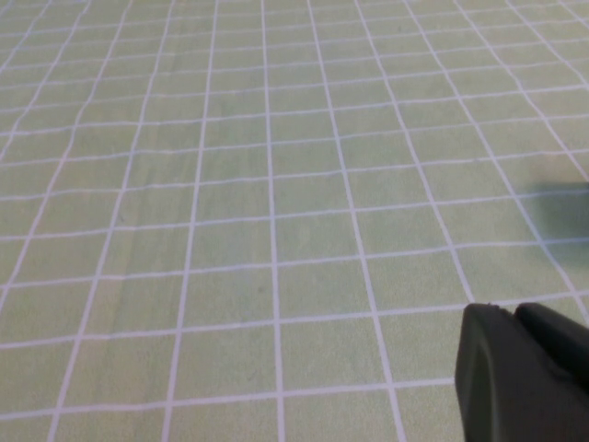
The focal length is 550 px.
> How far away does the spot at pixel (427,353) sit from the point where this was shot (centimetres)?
24.5
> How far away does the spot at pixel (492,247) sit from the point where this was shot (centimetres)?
28.5
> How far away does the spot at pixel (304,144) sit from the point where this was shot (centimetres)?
36.3
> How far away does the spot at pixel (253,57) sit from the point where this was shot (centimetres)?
45.1
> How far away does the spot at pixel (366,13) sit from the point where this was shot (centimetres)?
49.0
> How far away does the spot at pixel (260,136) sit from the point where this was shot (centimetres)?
37.2
